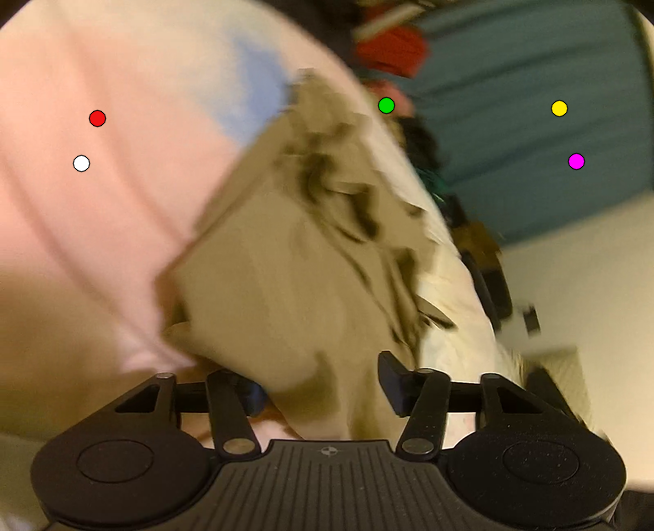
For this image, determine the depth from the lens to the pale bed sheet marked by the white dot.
95 millimetres.
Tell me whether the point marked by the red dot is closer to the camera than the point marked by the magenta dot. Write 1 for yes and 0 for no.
1
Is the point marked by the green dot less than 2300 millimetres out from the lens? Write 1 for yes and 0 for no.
1
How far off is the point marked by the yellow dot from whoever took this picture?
1097 millimetres.
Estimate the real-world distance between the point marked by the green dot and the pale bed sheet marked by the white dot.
1241 millimetres.
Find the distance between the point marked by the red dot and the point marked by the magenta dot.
2198 millimetres.
